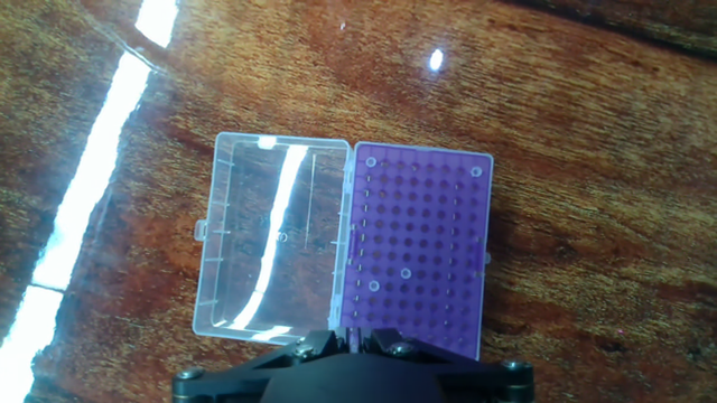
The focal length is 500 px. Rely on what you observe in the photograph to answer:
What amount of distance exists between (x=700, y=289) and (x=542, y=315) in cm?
10.9

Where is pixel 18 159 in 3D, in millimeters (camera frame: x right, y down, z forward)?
(-227, -25, 336)

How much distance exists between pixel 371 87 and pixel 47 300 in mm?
255

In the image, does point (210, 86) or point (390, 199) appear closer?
point (390, 199)

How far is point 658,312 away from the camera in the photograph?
1.118 ft

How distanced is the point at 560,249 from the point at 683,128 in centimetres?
12.1

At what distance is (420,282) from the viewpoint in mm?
292

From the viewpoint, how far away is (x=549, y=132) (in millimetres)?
347

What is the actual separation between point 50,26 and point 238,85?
0.434 ft

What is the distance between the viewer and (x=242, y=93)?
1.128ft

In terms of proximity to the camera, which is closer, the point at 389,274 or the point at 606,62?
the point at 389,274

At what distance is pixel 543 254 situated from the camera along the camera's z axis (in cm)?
34.1

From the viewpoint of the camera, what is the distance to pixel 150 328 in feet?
1.08

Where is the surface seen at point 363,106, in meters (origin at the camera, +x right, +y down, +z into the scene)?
(0.001, -0.062, 0.346)

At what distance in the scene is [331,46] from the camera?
1.141 feet

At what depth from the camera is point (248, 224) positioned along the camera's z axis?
0.34 metres

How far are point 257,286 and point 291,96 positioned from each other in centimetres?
12.9

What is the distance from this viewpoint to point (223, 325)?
33.0cm

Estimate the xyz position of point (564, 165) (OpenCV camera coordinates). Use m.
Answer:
(0.138, -0.022, 0.346)

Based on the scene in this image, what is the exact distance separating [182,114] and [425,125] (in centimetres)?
16.5

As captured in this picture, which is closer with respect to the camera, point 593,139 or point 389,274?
point 389,274
